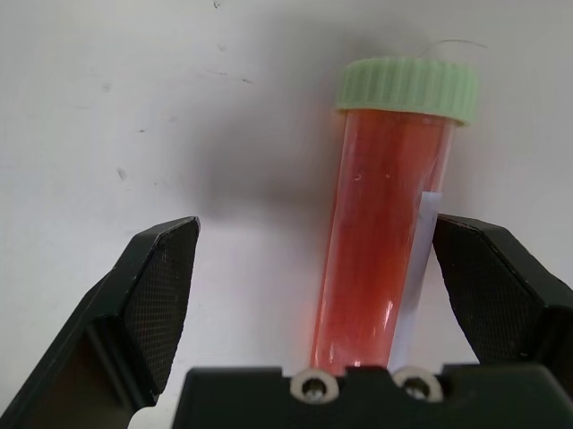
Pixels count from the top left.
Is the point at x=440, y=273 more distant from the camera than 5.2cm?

Yes

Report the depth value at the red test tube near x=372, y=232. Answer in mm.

89mm

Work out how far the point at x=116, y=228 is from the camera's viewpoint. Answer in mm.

124mm

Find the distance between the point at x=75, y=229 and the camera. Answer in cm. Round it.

13cm

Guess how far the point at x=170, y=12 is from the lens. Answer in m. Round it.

0.11m

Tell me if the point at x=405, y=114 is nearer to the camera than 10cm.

Yes

